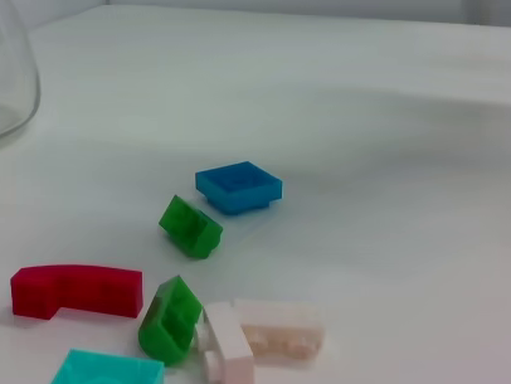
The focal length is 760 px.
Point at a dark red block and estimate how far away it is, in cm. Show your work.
Position in the image: (105, 291)
Endpoints: (11, 292), (141, 292)
Size in the image = 141 - 11 = 130 px
True size ≈ 4.9 cm
Distance = focal length * true size / size in the image = 760 * 4.9 / 130 = 28.6 cm
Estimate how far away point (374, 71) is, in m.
0.605
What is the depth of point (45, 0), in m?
0.810
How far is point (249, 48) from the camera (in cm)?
69.0
